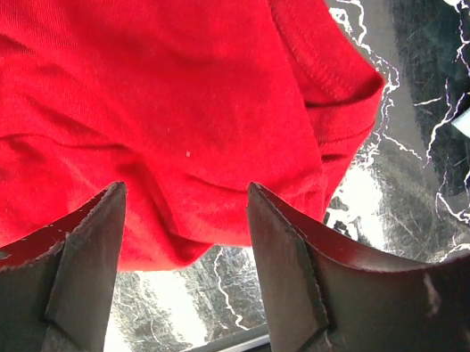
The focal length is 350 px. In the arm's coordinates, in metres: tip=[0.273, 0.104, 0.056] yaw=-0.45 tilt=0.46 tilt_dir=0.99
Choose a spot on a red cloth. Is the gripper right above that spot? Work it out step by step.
Red cloth: at (177, 62)
Going straight down, the gripper lands at: (182, 171)
Error right in the image ≈ -0.002 m
Error up in the image ≈ 0.050 m
Image right, in the arm's axes = (cos(yaw), sin(yaw)) = (cos(-0.45), sin(-0.45)) = (0.900, -0.435)
Image up, in the arm's axes = (-sin(yaw), cos(yaw)) = (0.435, 0.900)
Move = error right × image right + error up × image up = -0.002 × (0.900, -0.435) + 0.050 × (0.435, 0.900) = (0.020, 0.046) m
Goal = tip + move = (0.273, 0.104) + (0.020, 0.046) = (0.293, 0.150) m
Length of the move = √(0.020² + 0.046²) = 0.050 m
Lined up (within 0.02 m)? 0.050 ≥ 0.02, so no
